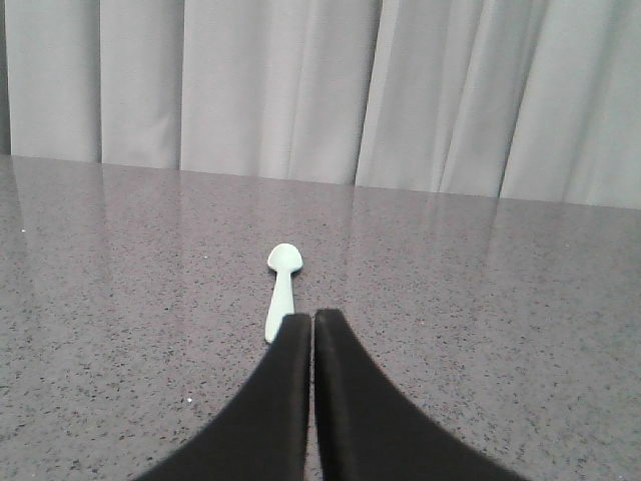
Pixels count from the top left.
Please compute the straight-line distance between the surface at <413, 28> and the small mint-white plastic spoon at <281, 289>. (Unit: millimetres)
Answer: 471 mm
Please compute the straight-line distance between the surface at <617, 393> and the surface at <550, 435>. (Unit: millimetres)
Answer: 77 mm
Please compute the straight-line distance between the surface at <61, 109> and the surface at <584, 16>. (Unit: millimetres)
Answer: 753 mm
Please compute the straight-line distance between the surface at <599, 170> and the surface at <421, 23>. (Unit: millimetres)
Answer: 367 mm
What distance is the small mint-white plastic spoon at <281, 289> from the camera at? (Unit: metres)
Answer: 0.407 m
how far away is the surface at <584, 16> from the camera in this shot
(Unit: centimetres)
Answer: 68.9 cm
